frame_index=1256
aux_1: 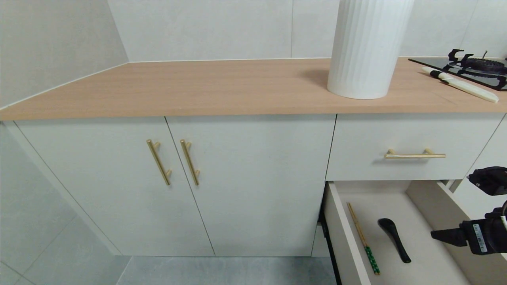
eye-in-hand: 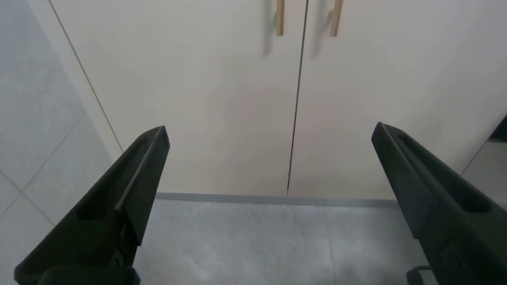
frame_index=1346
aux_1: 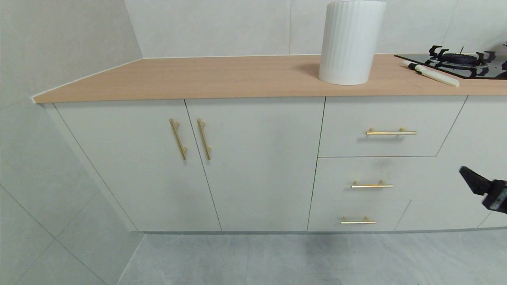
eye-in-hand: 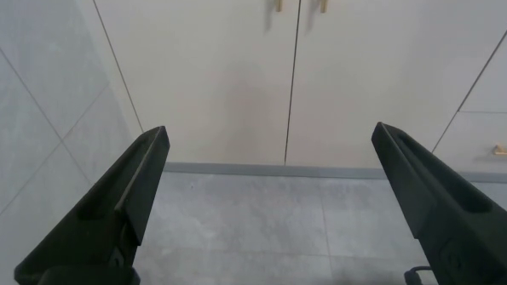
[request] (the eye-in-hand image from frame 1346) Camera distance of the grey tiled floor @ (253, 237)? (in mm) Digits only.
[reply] 840
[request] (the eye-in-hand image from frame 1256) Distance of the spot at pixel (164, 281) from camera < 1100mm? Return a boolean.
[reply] True
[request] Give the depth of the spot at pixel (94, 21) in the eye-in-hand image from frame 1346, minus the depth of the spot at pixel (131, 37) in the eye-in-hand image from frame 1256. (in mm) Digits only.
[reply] 106
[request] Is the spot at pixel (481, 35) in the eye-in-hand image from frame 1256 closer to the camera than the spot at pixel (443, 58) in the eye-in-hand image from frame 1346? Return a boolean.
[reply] True
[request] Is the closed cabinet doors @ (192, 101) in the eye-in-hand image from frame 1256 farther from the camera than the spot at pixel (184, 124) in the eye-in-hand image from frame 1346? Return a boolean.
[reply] False
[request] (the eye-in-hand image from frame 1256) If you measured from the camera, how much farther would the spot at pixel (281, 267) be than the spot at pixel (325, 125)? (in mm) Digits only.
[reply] 161
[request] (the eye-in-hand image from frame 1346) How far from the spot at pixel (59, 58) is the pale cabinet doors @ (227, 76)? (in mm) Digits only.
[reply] 336
